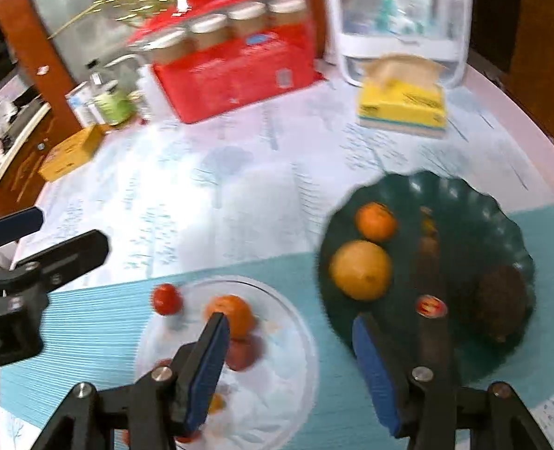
Of point [342, 191] and point [518, 349], the one sitting further away is point [342, 191].
Point [375, 130] lies at a distance from point [115, 218] of about 0.44 m.
The distance from the camera to point [375, 130] is 0.40 m.
Looking through the camera, point [194, 381] is about 0.07 m away.
